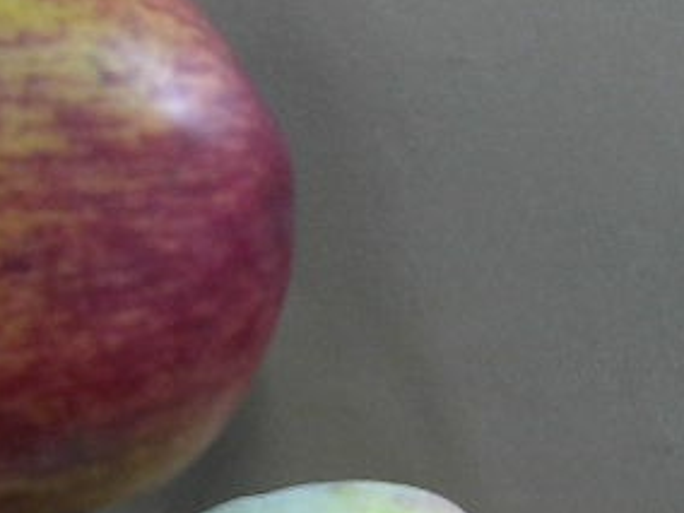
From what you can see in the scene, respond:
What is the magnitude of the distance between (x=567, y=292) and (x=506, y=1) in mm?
49

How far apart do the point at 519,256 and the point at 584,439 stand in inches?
1.28

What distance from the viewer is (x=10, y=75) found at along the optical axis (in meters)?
0.108

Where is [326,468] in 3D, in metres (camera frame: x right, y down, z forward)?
(-0.003, 0.035, 0.189)

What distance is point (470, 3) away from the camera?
0.184 metres

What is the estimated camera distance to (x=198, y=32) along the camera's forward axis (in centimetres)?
12.6

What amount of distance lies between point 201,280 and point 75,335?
1.5cm

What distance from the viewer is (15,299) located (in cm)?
10.8

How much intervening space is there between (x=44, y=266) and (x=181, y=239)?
0.015 metres

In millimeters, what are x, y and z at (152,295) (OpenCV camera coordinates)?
(-19, 4, 114)

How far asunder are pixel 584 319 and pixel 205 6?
81 mm

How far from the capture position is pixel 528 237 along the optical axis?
189 millimetres

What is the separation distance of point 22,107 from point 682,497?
137mm

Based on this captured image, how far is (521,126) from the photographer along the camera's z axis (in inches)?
7.37

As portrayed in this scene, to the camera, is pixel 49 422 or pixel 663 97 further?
pixel 663 97

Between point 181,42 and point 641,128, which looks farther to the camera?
point 641,128

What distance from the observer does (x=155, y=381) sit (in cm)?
11.7

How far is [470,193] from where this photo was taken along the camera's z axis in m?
0.187

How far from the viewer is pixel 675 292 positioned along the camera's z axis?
0.194 m

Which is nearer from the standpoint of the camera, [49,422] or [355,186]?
[49,422]

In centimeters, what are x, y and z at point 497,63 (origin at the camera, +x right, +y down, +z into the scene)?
(2.5, -3.2, 18.6)
